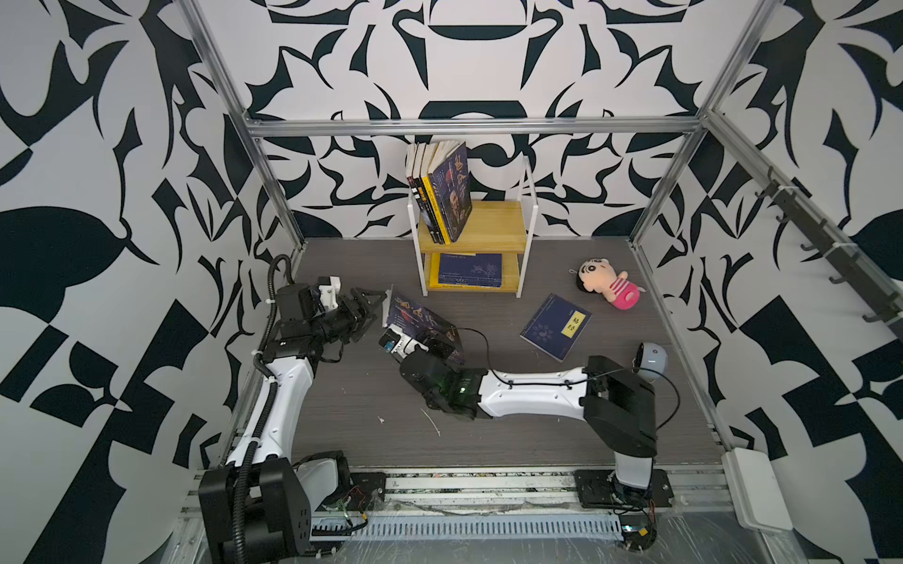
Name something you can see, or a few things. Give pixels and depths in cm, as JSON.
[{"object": "black deer antler book", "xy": [436, 230], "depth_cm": 89.9}, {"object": "yellow cartoon book on shelf", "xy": [435, 281], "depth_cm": 105.7}]
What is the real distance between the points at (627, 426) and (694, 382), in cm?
65.2
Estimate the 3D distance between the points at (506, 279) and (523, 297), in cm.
7.5
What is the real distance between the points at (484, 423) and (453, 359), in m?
0.187
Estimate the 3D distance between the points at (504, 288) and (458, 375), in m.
0.454
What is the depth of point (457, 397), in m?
0.613
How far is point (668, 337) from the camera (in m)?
1.015
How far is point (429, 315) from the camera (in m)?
0.887
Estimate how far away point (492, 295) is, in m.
1.093
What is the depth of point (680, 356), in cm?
100.2
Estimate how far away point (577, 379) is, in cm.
50.2
